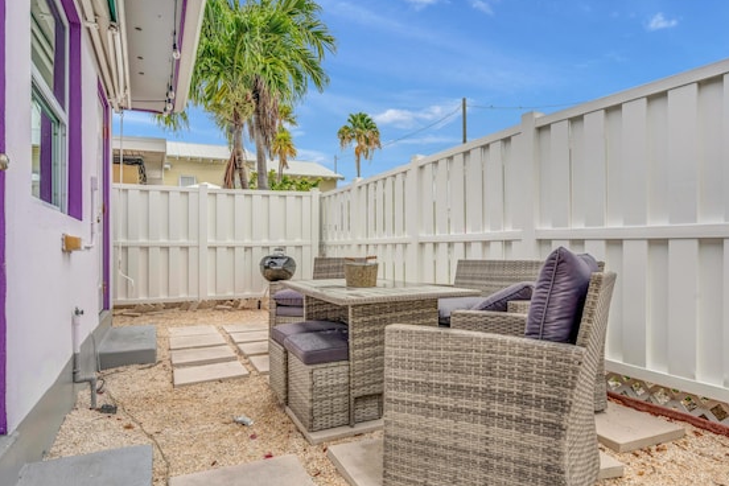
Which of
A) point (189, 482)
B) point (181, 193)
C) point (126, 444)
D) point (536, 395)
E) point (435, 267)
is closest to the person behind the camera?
point (536, 395)

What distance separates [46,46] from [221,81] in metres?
6.91

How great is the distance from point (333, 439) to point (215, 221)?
5.46 m

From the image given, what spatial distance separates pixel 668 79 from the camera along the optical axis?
8.00 feet

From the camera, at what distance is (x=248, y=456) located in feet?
6.96

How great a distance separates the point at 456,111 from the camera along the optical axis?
51.7 ft

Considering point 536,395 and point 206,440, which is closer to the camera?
point 536,395

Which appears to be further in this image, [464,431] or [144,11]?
[144,11]

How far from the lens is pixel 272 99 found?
31.5ft

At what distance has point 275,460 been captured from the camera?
2013 mm

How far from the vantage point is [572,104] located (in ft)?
9.89

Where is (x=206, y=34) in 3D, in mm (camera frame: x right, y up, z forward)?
(-3141, 4145, 8820)

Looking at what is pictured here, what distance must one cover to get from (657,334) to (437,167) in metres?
2.62

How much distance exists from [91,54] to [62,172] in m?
1.30

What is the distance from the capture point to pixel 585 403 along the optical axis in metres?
1.59

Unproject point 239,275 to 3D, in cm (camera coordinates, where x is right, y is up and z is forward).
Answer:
(-204, -53, 716)

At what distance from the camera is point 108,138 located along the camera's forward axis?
16.5 feet

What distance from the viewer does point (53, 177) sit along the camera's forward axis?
9.18ft

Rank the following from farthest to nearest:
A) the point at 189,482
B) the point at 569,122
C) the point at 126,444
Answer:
the point at 569,122 > the point at 126,444 > the point at 189,482

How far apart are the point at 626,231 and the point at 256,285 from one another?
5.80 metres

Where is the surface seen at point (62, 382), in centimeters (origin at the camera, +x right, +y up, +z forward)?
(-172, -80, 251)

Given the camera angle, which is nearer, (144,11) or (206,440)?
(206,440)

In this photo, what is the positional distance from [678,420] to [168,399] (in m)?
3.19
